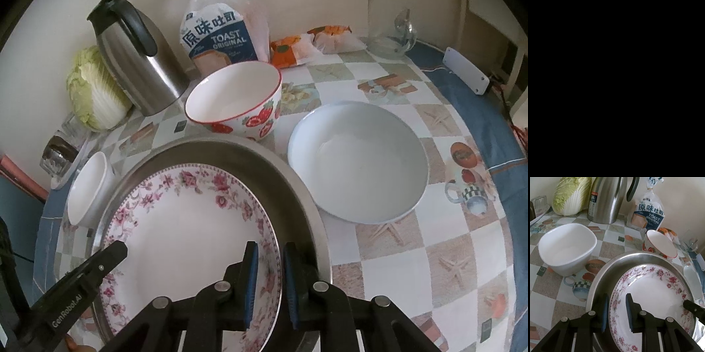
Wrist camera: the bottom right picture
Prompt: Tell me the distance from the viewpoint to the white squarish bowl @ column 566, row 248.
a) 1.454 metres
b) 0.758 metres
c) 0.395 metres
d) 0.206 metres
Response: d

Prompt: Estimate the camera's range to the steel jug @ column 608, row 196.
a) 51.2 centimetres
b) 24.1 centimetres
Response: b

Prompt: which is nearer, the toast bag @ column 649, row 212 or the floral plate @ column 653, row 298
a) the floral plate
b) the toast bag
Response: a

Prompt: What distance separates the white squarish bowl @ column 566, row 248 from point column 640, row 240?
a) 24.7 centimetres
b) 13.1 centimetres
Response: a

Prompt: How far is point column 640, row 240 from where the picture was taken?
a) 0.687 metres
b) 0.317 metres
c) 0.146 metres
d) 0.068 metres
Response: b

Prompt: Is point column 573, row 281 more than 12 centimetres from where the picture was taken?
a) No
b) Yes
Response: b

